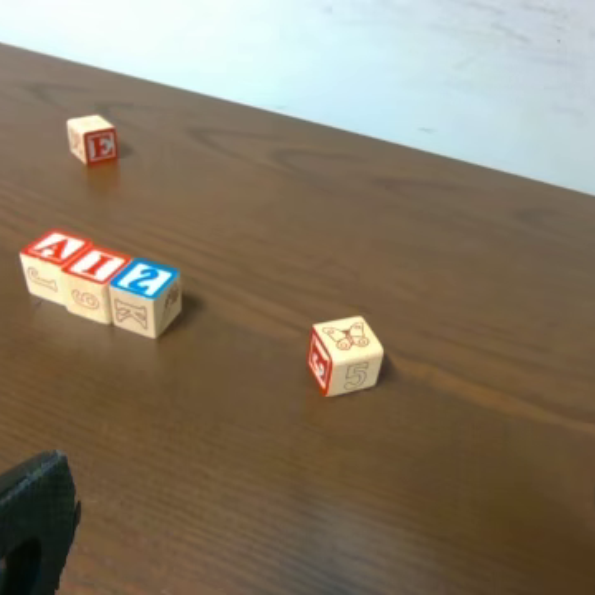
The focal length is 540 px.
direction to move the numbered block near (x=344, y=357) to reach the pale block near (x=88, y=275), left or right: left
Compared with the cube near (x=91, y=131), the numbered block near (x=344, y=357) sits to the right in the photo.
the pale block near (x=88, y=275) is the destination; in depth from the camera, the cube near (x=91, y=131) goes closer
toward the numbered block near (x=344, y=357), the camera-relative depth direction for the cube near (x=91, y=131): closer
